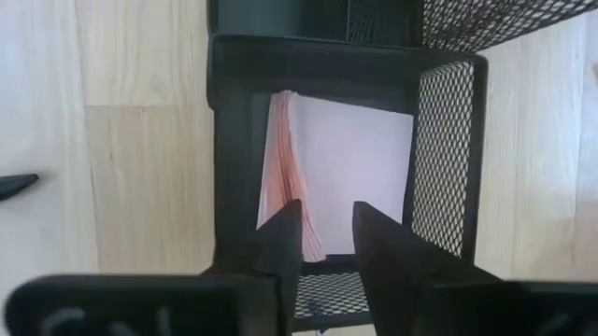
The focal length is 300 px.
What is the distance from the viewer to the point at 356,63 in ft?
0.385

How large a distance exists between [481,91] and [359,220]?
0.249 feet

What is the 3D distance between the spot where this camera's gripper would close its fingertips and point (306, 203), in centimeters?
3.2

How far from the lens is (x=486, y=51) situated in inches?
6.83

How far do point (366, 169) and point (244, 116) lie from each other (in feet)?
0.211

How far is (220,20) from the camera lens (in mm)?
142

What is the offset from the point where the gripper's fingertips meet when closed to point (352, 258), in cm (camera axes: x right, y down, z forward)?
(1.7, 2.6, 4.4)

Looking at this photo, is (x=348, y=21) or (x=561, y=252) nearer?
(x=348, y=21)

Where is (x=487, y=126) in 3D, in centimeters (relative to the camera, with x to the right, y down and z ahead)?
(11.1, -2.5, 17.7)

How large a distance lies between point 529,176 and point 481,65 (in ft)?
0.353

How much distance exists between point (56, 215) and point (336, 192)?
0.128m

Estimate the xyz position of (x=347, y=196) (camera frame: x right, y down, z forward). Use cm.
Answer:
(2.4, 1.4, 14.9)

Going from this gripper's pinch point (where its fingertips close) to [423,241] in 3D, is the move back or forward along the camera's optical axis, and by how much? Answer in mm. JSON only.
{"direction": "back", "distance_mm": 34}

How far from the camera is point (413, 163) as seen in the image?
0.159m

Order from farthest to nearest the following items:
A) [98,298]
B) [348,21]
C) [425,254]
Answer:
[348,21] → [425,254] → [98,298]

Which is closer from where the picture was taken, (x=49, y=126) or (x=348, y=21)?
(x=49, y=126)

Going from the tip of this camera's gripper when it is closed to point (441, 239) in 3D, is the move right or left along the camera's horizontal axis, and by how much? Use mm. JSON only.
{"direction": "right", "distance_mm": 57}

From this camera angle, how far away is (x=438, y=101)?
140 mm

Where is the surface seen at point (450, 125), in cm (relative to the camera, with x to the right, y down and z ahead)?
(6.8, -1.9, 13.5)

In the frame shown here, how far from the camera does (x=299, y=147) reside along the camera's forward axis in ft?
0.458

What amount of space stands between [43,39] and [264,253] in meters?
0.140

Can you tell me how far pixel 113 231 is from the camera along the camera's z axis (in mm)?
141

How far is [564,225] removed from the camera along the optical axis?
195 millimetres

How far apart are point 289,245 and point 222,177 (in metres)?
0.076

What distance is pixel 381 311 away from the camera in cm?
8.1

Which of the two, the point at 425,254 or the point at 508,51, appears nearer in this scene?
the point at 425,254

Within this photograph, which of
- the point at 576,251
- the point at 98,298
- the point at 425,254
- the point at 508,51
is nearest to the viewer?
the point at 98,298
